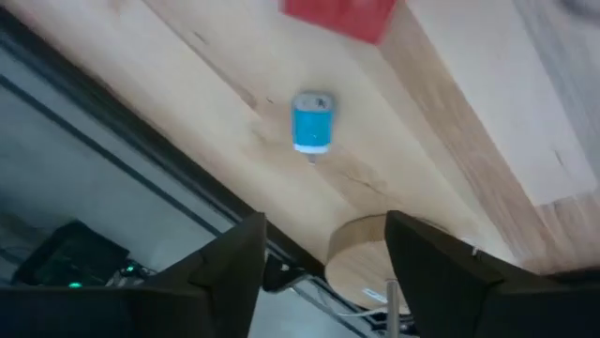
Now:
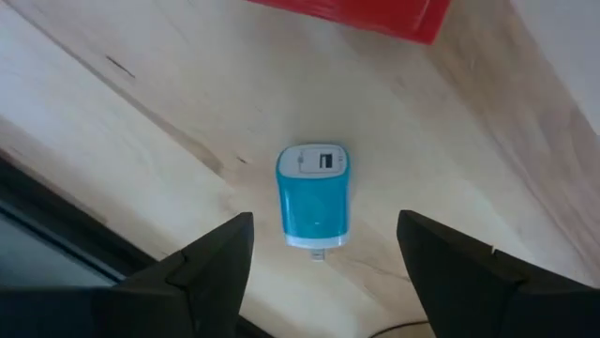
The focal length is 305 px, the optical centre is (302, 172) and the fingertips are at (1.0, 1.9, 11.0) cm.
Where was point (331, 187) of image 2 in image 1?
[322, 118]
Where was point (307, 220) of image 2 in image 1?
[308, 134]
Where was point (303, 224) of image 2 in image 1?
[305, 137]
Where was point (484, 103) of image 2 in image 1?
[409, 79]
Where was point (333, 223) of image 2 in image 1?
[322, 137]
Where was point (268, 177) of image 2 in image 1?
[284, 112]
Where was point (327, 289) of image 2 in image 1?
[315, 190]
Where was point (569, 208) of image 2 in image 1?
[456, 140]
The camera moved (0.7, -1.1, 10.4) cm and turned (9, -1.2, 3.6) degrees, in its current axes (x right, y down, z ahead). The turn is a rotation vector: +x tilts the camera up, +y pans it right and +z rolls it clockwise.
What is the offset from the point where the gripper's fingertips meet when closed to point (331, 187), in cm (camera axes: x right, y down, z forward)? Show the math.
Same point in image 1: (322, 118)
Lens distortion: small
With the camera's turn undone = (322, 118) rotated by (-9, 1.2, -3.6) degrees = (326, 165)
Shift in y = 165 - 187 = -22 px
Pixels from centre = 165 - 172 = -7 px
Depth = (focal length · move down - pixels from centre · move ahead) / shift = (305 · (-1.1) - (-7) · 10.4) / (-22) = (-335.5 - (-72.8)) / (-22) = -262.7 / (-22) = 11.9 cm
Right of the camera = (x - centre x) · depth / focal length = (331 - 302) · 11.9 / 305 = 1.1 cm
Down from the camera = (y - centre y) · depth / focal length = (187 - 172) · 11.9 / 305 = 0.6 cm
From the fingertips = (right, down, depth) - fingertips = (1.1, 0.6, 11.9) - (1.0, 1.9, 11.0) = (0.1, -1.3, 0.9) cm
Between the fingers? maybe
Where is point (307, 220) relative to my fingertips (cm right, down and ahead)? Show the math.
Same point in image 1: (308, 134)
Lens distortion: small
With the camera's turn undone = (308, 134) rotated by (-9, 1.2, -3.6) degrees = (313, 182)
Shift in y = 182 - 220 = -38 px
Pixels from centre = 182 - 172 = 10 px
Depth = (focal length · move down - pixels from centre · move ahead) / shift = (305 · (-1.1) - 10 · 10.4) / (-38) = (-335.5 - 104) / (-38) = -439.5 / (-38) = 11.6 cm
Right of the camera = (x - centre x) · depth / focal length = (307 - 302) · 11.6 / 305 = 0.2 cm
Down from the camera = (y - centre y) · depth / focal length = (220 - 172) · 11.6 / 305 = 1.8 cm
From the fingertips = (right, down, depth) - fingertips = (0.2, 1.8, 11.6) - (1.0, 1.9, 11.0) = (-0.8, -0.1, 0.6) cm
Between the fingers? maybe
